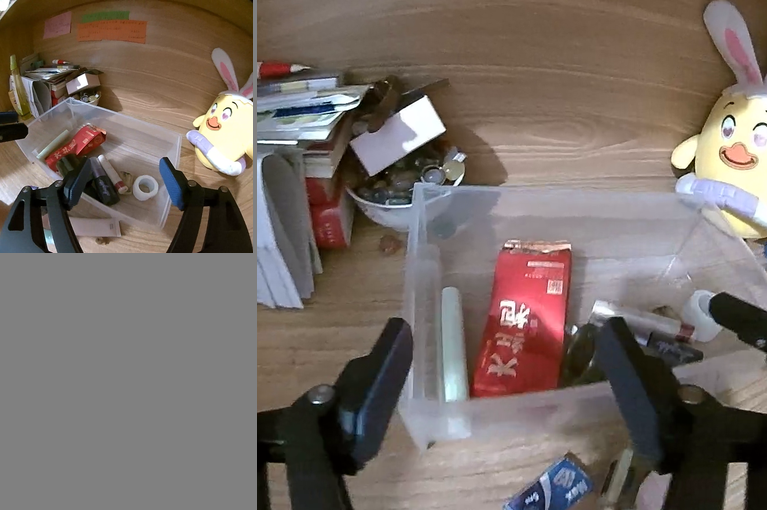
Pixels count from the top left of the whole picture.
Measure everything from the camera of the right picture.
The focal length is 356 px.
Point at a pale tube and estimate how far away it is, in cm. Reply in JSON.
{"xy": [453, 351], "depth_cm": 21.8}
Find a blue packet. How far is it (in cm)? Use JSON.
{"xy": [548, 494], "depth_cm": 16.2}
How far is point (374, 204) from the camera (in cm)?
26.6
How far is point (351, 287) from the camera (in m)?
0.268
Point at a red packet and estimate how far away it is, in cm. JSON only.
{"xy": [528, 323], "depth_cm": 23.7}
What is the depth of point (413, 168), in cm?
28.9
